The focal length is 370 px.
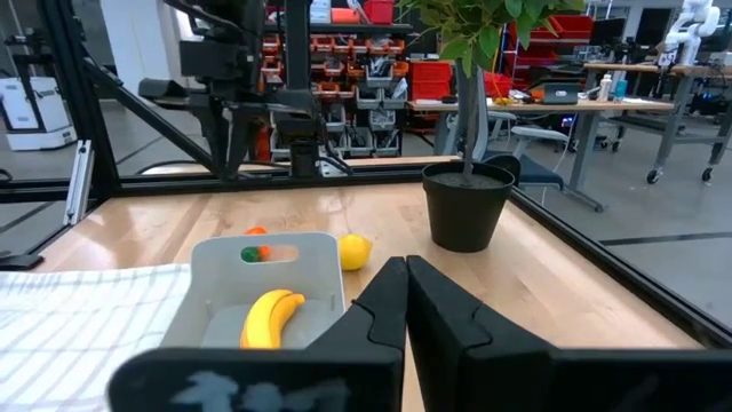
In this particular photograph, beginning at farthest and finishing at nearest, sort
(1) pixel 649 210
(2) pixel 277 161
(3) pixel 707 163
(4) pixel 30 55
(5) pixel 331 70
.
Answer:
(3) pixel 707 163
(4) pixel 30 55
(1) pixel 649 210
(5) pixel 331 70
(2) pixel 277 161

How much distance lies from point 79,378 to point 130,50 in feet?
17.826

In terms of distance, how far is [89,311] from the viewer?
0.363 metres

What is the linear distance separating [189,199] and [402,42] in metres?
2.025

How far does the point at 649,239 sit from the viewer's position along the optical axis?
7.961 feet

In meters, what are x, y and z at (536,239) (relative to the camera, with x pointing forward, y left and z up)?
(0.528, -0.242, -0.045)

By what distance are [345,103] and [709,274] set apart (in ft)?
7.647

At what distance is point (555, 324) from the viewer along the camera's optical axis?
363 mm

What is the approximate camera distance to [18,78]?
3341 millimetres

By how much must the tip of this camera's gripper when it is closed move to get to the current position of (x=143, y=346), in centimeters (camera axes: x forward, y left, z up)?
(20.7, 20.4, -10.0)

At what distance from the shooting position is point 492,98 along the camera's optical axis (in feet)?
7.942

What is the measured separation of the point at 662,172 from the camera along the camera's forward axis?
148.98 inches

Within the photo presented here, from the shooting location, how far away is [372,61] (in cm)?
229.6

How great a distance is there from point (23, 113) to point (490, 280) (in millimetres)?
4584

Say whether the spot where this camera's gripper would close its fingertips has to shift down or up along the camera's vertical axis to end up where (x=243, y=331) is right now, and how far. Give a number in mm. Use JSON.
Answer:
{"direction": "down", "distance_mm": 86}

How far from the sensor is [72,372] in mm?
289

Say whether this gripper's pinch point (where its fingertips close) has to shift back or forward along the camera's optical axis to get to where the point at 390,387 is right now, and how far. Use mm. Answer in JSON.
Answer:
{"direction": "back", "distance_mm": 74}

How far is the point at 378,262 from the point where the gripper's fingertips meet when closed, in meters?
0.363

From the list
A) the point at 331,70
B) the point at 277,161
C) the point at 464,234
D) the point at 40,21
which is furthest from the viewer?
the point at 331,70

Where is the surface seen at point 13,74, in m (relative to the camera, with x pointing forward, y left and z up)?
(3.378, 3.252, 1.221)

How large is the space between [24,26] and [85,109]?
452.5 cm

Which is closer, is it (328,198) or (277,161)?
(328,198)

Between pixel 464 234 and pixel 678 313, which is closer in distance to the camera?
pixel 678 313

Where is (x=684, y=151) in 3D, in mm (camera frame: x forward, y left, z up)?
(4568, -3946, 702)

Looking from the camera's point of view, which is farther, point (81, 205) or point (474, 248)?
point (81, 205)

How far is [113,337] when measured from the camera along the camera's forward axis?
330 millimetres

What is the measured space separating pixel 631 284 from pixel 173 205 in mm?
681
